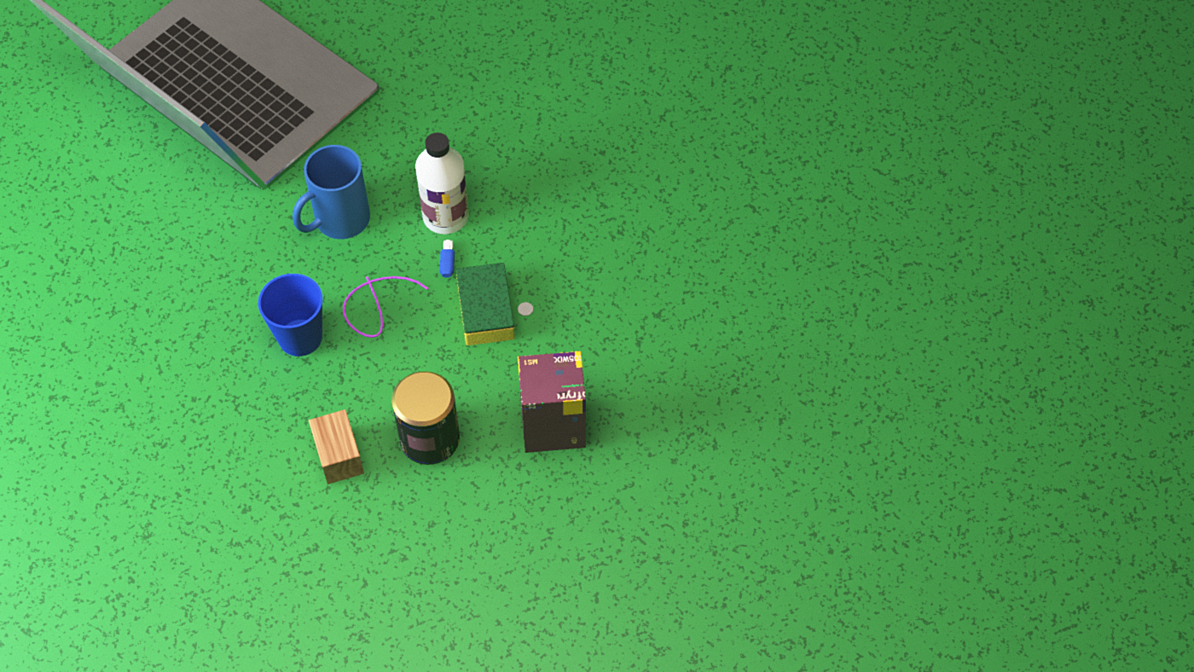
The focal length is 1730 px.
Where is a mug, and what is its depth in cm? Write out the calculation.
Location: (335, 205)
Endpoints: (327, 236), (345, 146)
Size in pixels = sqrt((345 - 327)^2 + (236 - 146)^2) = 92 px
True size: about 12.2 cm
Depth = focal length * true size / size in pixels = 1730 * 12.2 / 92 = 229.4 cm
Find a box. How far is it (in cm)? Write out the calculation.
Location: (553, 402)
Endpoints: (521, 404), (585, 399)
Size in pixels = sqrt((585 - 521)^2 + (404 - 399)^2) = 64 px
True size: about 7.5 cm
Depth = focal length * true size / size in pixels = 1730 * 7.5 / 64 = 202.7 cm
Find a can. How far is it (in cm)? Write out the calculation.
Location: (426, 417)
Endpoints: (397, 423), (455, 412)
Size in pixels = sqrt((455 - 397)^2 + (423 - 412)^2) = 59 px
True size: about 7.0 cm
Depth = focal length * true size / size in pixels = 1730 * 7.0 / 59 = 205.3 cm
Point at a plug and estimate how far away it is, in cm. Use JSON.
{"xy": [447, 259], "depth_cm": 225.3}
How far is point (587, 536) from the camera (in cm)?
206.8
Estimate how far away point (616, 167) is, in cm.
234.8
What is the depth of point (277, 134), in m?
2.357
